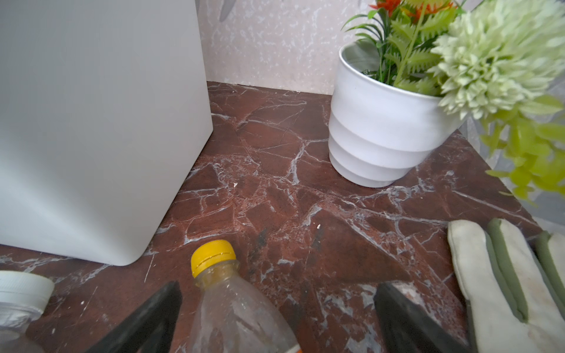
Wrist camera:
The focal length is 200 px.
From the lens, the bin at (92, 122) is about 111 millimetres away.
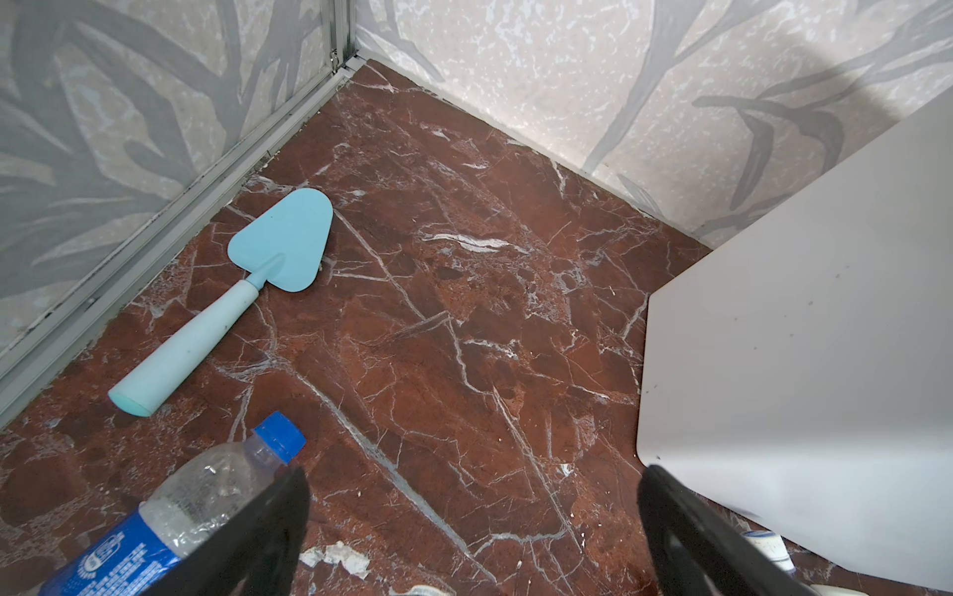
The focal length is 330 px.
From the lens, the blue-capped bottle at (206, 495) is about 183 millimetres away.
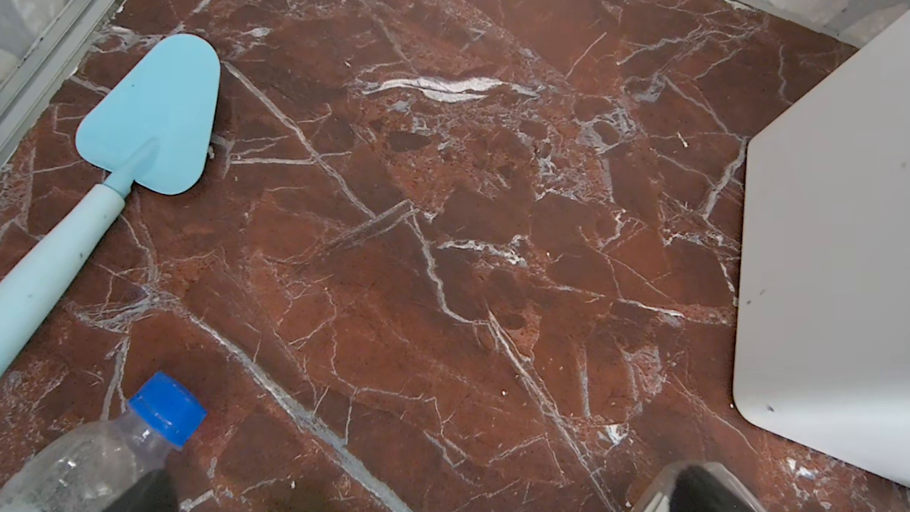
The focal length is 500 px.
From the lens, the light-blue trowel at (100, 219) is about 264 millimetres away.
